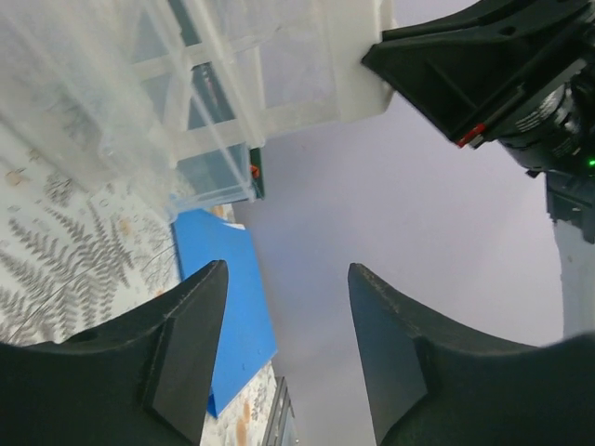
Find the depth of pixel 525,425. Measure in inches.
1.7
Is it the case that pixel 504,138 lies farther from the camera than pixel 570,31? Return a boolean.
True
Give me the depth of pixel 467,136. Measure in inches.
9.3
what is distance of pixel 391,112 to the camera
Measure in inches.
26.7
i need the depth for pixel 267,88
Measure in inches.
9.5
From the camera, how far is pixel 289,375, in inches?
29.6
